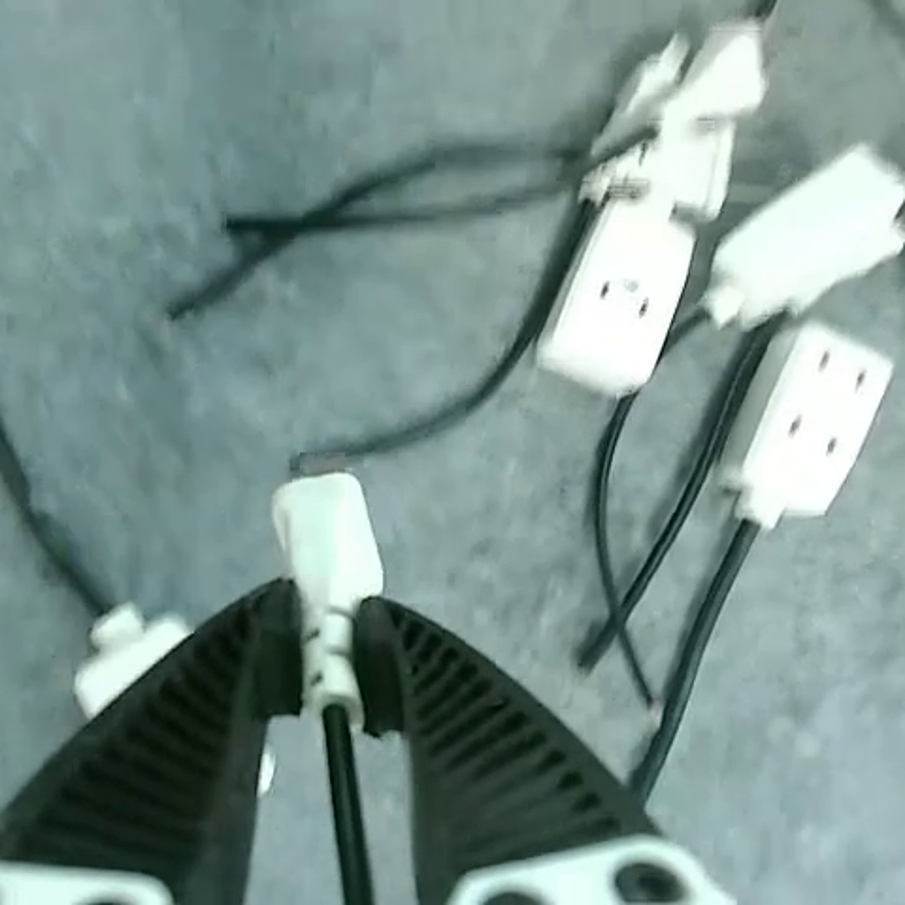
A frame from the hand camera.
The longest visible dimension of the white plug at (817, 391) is 0.057 meters.
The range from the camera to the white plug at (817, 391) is 0.235 meters.
